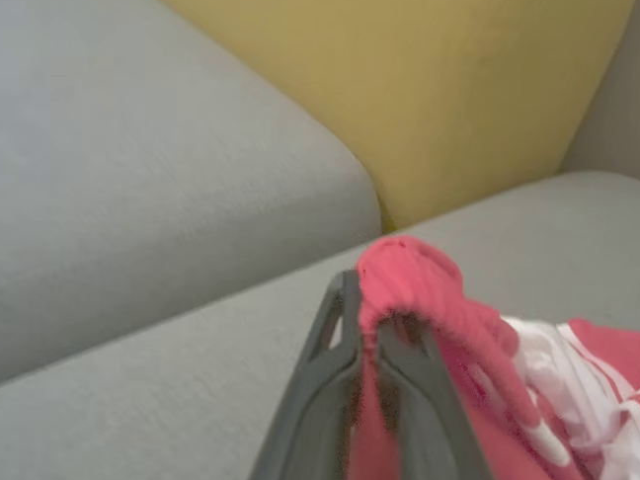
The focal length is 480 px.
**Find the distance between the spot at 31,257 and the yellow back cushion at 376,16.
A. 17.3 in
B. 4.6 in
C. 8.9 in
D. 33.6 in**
A

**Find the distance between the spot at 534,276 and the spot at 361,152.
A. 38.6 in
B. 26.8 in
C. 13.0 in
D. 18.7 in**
C

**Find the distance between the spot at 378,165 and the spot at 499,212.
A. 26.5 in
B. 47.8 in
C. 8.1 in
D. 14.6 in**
C

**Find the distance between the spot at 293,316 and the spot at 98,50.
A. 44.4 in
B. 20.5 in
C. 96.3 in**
B

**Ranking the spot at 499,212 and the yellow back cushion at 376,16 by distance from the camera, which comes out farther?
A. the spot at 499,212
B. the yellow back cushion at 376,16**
B

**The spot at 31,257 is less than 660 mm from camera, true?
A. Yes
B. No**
A

